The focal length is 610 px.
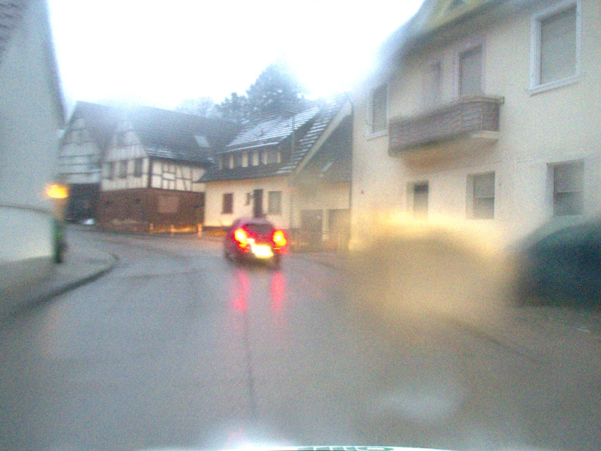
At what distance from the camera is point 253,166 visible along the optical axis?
129 ft

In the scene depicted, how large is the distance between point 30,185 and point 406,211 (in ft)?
37.9

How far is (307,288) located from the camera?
13.9m

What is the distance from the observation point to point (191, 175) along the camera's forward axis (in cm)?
4498

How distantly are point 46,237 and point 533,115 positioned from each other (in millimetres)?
11756

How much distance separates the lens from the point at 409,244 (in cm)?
1941

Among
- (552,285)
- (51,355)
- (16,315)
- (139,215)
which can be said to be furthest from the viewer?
(139,215)

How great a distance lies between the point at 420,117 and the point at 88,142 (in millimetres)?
44174

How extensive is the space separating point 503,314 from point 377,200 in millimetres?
11746

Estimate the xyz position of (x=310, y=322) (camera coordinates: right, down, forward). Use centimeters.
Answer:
(16, 140, 918)

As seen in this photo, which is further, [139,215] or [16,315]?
[139,215]

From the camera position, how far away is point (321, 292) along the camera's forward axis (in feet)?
43.2

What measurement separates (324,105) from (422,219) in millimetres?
20002

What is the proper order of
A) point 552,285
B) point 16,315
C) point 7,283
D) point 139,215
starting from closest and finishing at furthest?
point 16,315 < point 552,285 < point 7,283 < point 139,215

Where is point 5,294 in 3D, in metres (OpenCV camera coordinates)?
(-5.38, 1.20, 11.18)

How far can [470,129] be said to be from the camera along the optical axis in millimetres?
15652

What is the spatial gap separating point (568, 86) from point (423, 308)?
644 centimetres

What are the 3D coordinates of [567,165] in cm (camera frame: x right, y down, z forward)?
(616, -131, 1385)

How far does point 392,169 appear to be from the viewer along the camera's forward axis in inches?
810

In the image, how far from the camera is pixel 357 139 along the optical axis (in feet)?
74.9

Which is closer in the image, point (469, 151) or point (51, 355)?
point (51, 355)

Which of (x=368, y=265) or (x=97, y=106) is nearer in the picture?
(x=368, y=265)

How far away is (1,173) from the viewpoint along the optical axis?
1090 centimetres
